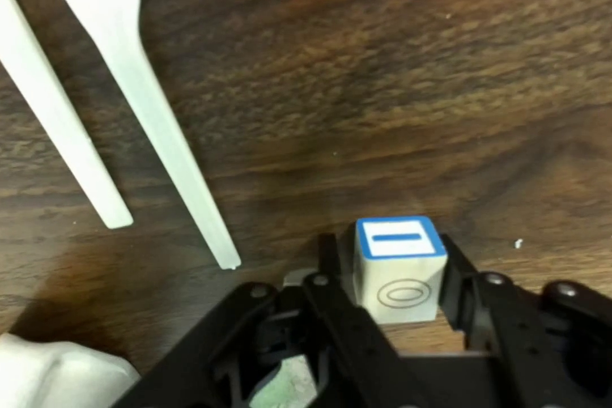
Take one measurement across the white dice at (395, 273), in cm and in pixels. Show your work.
Real span: about 4.2 cm
Opposite edges: (386, 324), (406, 216)
Span in the image = sqrt((406 - 386)^2 + (324 - 216)^2) = 110 px
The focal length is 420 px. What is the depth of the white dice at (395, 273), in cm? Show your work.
Depth = focal length * real span / span in the image = 420 * 4.2 / 110 = 16.0 cm
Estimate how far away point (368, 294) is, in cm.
15.1
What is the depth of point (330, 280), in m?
0.129
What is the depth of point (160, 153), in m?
0.142
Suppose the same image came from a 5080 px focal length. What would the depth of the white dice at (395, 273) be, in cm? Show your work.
Depth = focal length * real span / span in the image = 5080 * 4.2 / 110 = 194.0 cm
